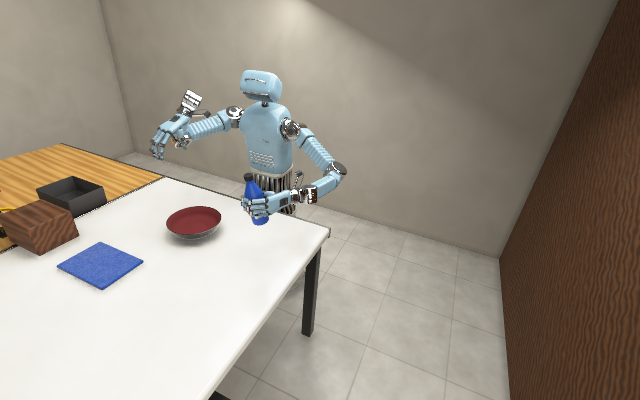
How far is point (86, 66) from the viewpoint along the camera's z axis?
10.685ft

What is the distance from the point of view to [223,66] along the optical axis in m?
2.952

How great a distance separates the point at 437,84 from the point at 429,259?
53.64 inches

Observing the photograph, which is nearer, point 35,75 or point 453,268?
point 453,268

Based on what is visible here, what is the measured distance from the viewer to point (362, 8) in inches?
89.43

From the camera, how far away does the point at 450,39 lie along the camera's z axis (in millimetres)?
2136

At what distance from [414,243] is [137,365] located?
90.74 inches

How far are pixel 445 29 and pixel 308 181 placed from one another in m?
1.685

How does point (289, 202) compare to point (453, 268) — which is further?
point (453, 268)

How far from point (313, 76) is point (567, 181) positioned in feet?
6.284

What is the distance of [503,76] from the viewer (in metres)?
2.104

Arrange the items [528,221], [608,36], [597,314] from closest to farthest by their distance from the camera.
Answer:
[597,314] → [608,36] → [528,221]

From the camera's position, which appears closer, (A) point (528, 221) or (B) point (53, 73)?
(A) point (528, 221)

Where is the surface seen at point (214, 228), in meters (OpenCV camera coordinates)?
(-0.478, 0.129, 1.431)

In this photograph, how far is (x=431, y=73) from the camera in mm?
2271

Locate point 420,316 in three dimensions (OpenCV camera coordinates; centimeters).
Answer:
(66.3, 76.8, 208.5)

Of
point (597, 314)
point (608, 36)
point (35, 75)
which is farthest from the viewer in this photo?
point (35, 75)

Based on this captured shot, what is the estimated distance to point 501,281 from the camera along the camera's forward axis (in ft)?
7.875

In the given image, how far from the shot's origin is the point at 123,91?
364.0 centimetres

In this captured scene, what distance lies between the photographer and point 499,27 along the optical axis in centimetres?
200.2

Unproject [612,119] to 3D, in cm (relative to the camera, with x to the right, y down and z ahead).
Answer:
(131.5, -36.2, 142.2)

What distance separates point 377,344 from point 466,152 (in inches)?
60.48

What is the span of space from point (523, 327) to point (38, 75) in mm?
4310
